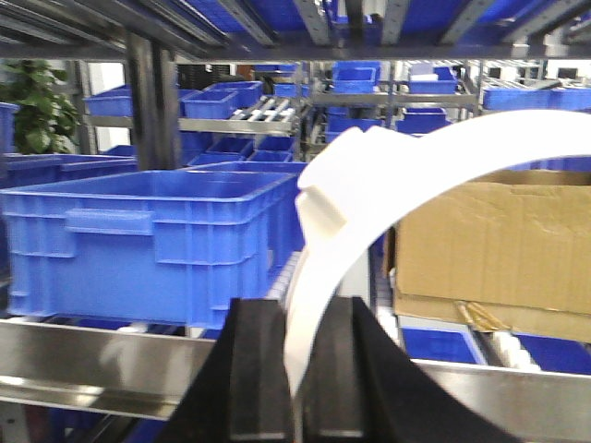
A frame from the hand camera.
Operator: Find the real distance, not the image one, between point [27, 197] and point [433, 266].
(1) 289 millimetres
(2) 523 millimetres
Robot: 2
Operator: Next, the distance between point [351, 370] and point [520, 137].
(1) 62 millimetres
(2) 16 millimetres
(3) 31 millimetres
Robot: 1
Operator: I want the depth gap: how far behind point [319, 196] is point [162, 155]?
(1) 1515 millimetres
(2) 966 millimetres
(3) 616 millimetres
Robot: 2
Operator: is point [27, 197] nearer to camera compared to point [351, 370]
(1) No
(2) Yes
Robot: 1
